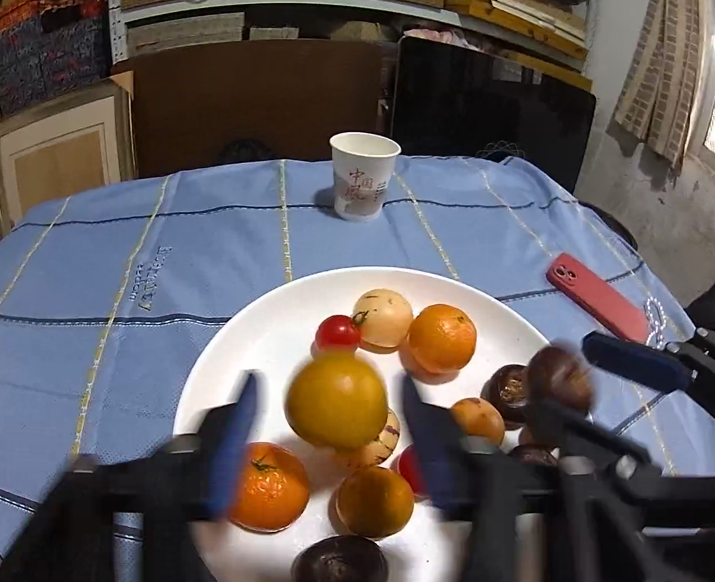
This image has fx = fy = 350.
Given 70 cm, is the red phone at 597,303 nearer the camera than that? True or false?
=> True.
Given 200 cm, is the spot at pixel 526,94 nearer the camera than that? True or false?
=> True.
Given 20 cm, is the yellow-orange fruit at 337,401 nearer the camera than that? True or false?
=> True.
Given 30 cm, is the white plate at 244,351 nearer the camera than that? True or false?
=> True.
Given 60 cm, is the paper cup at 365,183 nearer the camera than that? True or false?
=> True.
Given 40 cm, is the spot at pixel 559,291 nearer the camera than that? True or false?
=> True.
